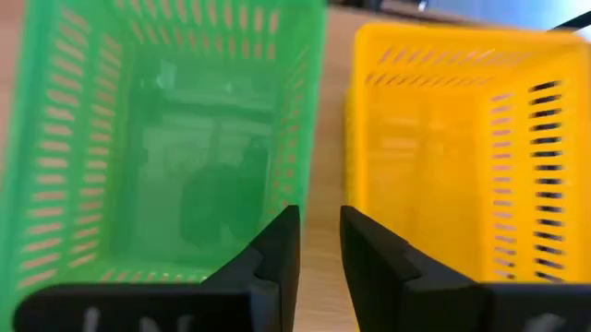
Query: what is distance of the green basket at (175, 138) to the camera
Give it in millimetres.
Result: ~177mm
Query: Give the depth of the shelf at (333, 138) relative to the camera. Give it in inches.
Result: ~7.6in
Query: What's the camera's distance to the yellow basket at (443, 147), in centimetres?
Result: ~20.1cm
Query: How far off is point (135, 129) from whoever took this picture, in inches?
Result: ~6.9in
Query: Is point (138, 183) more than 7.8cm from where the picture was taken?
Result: yes
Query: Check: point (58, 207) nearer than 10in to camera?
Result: yes
